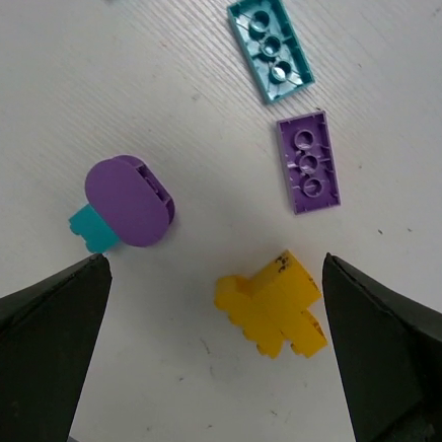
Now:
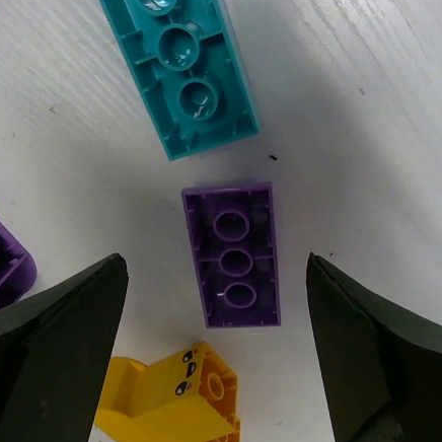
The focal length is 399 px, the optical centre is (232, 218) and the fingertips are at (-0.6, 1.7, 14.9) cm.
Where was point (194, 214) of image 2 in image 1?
[284, 134]
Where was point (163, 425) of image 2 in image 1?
[273, 299]
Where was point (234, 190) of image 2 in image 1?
[305, 116]
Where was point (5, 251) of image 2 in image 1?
[159, 194]
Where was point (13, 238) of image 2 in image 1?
[163, 188]
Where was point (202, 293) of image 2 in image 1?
[290, 191]
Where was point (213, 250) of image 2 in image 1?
[295, 158]
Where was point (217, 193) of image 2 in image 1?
[297, 119]
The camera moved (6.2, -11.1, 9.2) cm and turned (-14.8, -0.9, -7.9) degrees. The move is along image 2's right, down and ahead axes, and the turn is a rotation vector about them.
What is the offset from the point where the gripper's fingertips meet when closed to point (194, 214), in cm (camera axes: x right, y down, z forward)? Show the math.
Same point in image 1: (284, 134)
Lens distortion: small
Without the rotation = (284, 134) rotated by (14.8, 0.9, 7.9) degrees = (315, 27)
Disparity in y = 27 − 214 = -187 px
Pixels from centre = 27 − 218 = -191 px
Depth = (focal length × move down − pixels from centre × move ahead) ÷ disparity = (399 × (-11.1) − (-191) × 9.2) ÷ (-187) = (-4428.9 − (-1757.2)) ÷ (-187) = -2671.7 ÷ (-187) = 14.3 cm
Right of the camera = (x − centre x) × depth ÷ focal length = (194 − 232) × 14.3 ÷ 399 = -1.4 cm
Down from the camera = (y − centre y) × depth ÷ focal length = (214 − 218) × 14.3 ÷ 399 = -0.1 cm
Offset = (right, down, depth) − fingertips = (-1.4, -0.1, 14.3) − (-0.6, 1.7, 14.9) = (-0.8, -1.8, -0.6) cm
Would the fingertips close on that exact spot? maybe
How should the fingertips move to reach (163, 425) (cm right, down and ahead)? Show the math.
Same point in image 1: (273, 299)
Lens distortion: small
Without the rotation = (273, 299) rotated by (14.8, 0.9, 7.9) degrees = (274, 200)
Disparity in y = 200 − 425 = -225 px
Pixels from centre = 200 − 218 = -18 px
Depth = (focal length × move down − pixels from centre × move ahead) ÷ disparity = (399 × (-11.1) − (-18) × 9.2) ÷ (-225) = (-4428.9 − (-165.6)) ÷ (-225) = -4263.3 ÷ (-225) = 18.9 cm
Right of the camera = (x − centre x) × depth ÷ focal length = (163 − 232) × 18.9 ÷ 399 = -3.3 cm
Down from the camera = (y − centre y) × depth ÷ focal length = (425 − 218) × 18.9 ÷ 399 = 9.8 cm
Offset = (right, down, depth) − fingertips = (-3.3, 9.8, 18.9) − (-0.6, 1.7, 14.9) = (-2.7, 8.1, 4.0) cm
Would the fingertips close on that exact spot? no
